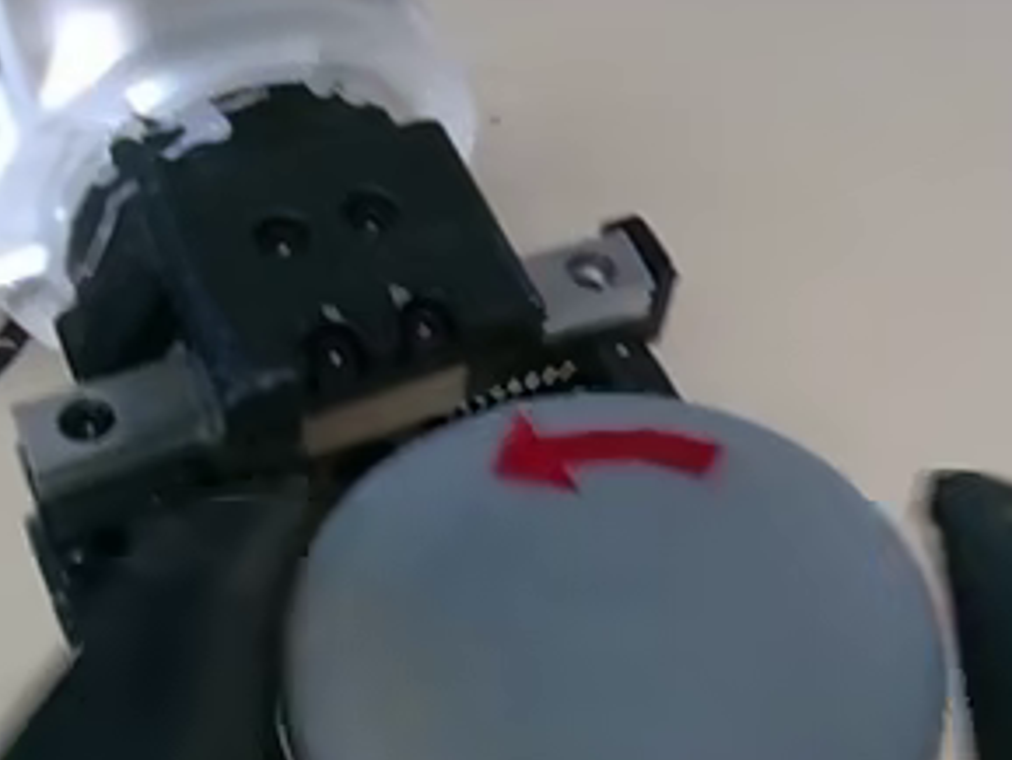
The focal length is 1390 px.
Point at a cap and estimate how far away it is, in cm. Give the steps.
Position in the image: (614, 656)
Endpoints: (285, 726), (943, 726)
Apparent size = 943 - 285 = 658 px
Real size ≈ 5.0 cm
Depth = focal length * real size / apparent size = 1390 * 5.0 / 658 = 10.6 cm
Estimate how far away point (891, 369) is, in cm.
42.7
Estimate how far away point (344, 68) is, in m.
0.19
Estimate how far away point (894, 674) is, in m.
0.11
